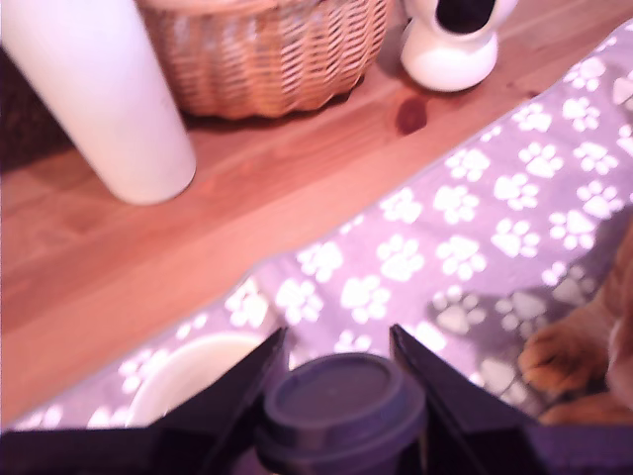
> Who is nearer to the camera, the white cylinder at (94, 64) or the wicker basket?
The white cylinder.
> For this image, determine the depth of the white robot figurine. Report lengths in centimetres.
35.0 cm.
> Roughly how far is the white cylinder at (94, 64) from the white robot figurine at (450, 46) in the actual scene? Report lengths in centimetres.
25.5 cm.
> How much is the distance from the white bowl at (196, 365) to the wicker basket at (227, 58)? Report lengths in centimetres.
19.7 cm.
